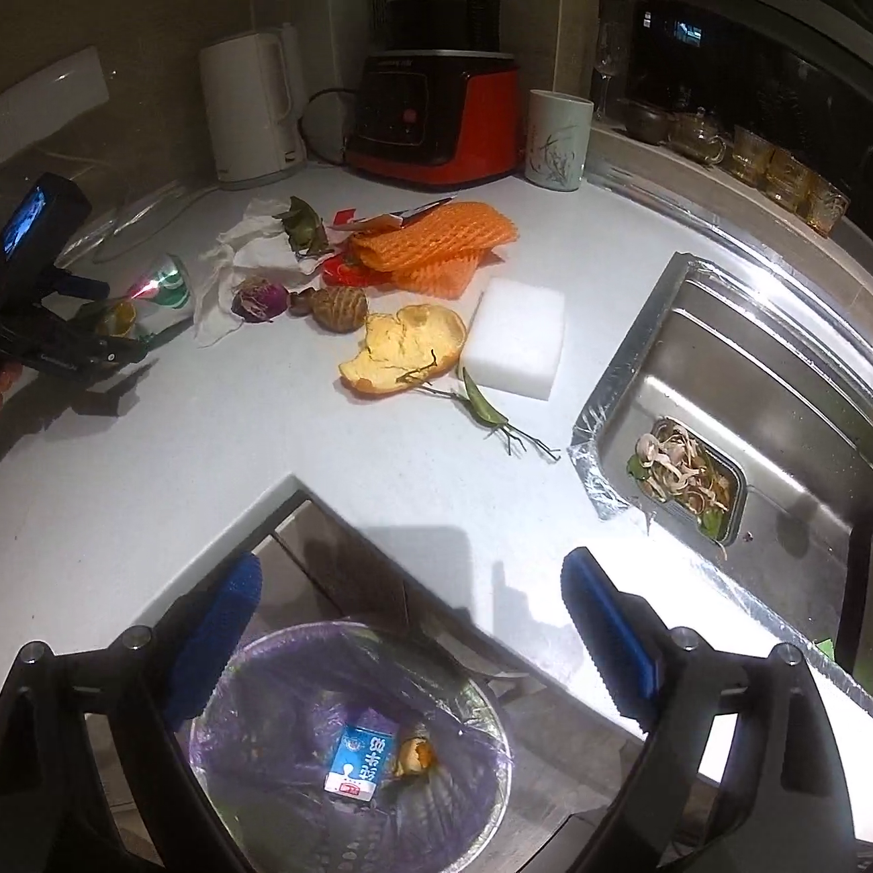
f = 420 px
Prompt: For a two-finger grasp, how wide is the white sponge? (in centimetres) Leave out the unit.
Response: 6.1

